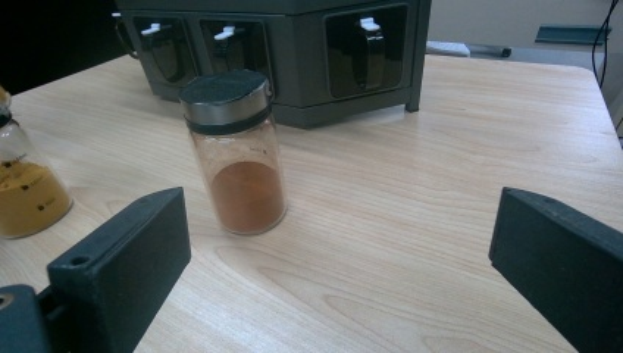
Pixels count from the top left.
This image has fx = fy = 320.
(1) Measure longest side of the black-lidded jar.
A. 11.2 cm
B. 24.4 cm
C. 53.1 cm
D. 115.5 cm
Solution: A
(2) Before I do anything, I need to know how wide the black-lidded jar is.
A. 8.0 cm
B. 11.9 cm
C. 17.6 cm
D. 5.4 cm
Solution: D
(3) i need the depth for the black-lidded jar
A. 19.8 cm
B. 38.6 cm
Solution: A
